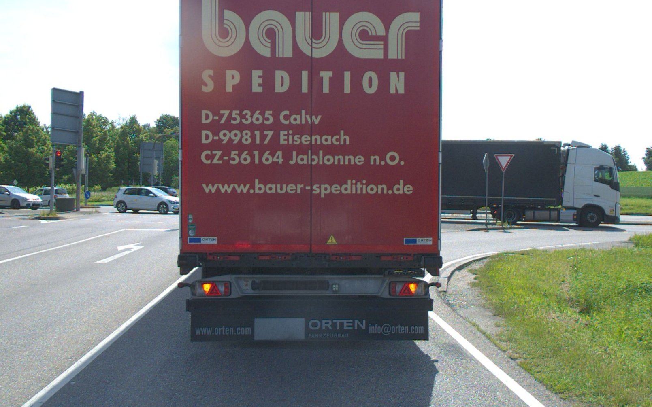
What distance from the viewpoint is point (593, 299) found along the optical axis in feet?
39.1

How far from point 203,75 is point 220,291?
2013 mm

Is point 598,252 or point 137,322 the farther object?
point 598,252

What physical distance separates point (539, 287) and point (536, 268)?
95.0 inches

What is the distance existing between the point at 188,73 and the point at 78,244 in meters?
13.0

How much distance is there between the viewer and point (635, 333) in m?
8.11

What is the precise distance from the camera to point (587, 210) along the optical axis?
32013 millimetres

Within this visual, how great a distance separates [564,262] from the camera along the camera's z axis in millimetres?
16246

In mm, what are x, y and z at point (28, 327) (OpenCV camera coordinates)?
(-3304, 1314, 7218)

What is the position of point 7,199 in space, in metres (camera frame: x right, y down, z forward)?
(-19.45, -0.23, 39.47)

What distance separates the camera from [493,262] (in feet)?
49.6

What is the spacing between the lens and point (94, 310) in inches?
325

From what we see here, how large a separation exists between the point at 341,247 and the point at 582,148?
93.9 feet

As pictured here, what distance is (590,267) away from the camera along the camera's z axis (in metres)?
14.0

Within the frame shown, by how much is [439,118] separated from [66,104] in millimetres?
32526

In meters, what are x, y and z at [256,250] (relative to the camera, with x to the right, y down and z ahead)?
(-0.67, 0.43, 6.26)

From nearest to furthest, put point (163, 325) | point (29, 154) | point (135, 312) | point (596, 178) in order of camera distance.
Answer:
1. point (163, 325)
2. point (135, 312)
3. point (596, 178)
4. point (29, 154)

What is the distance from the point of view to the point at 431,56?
6285 mm

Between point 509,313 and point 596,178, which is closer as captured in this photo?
point 509,313

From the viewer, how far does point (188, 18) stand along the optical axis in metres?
6.17

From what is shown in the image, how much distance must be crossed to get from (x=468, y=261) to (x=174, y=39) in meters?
10.1

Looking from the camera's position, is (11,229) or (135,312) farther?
(11,229)

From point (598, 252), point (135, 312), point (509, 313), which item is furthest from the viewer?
point (598, 252)
